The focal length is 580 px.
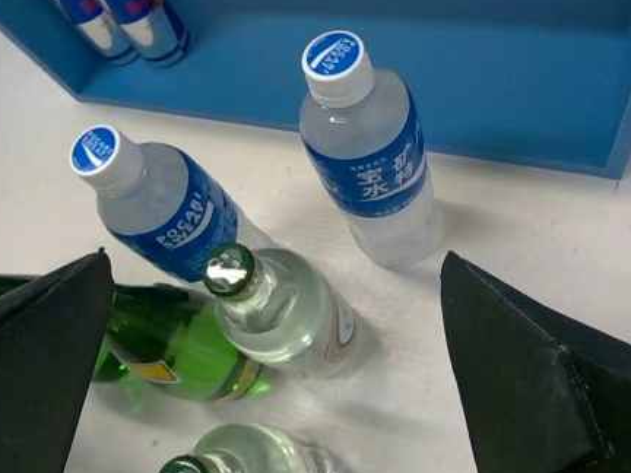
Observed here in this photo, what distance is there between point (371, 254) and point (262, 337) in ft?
0.449

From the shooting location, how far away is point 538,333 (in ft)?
0.308

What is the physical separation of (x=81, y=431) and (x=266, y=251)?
0.825 feet

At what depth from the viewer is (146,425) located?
43.7cm

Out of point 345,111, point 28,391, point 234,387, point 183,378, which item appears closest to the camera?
point 28,391

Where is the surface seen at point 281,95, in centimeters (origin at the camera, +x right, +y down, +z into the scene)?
(-3.1, -12.5, 50.3)

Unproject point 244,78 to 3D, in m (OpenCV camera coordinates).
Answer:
(-0.065, -0.146, 0.521)

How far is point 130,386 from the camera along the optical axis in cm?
45.2

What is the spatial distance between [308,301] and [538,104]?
250 mm

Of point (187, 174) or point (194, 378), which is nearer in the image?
point (187, 174)

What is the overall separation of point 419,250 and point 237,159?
0.188 m

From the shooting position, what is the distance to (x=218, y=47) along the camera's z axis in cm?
54.3

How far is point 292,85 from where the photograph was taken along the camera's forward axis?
0.503m

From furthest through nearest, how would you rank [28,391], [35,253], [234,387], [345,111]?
[35,253] > [234,387] > [345,111] > [28,391]

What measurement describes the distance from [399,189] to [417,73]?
7.68 inches

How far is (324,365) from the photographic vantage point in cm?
36.1

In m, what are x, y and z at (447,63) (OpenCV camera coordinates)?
(0.108, -0.142, 0.468)

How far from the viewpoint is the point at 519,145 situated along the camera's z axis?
0.426 m

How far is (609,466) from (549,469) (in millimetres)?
17

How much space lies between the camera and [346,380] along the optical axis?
41.0 cm

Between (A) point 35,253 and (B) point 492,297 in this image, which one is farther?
(A) point 35,253

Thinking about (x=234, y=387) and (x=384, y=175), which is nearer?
(x=384, y=175)

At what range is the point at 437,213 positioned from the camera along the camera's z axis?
15.79 inches
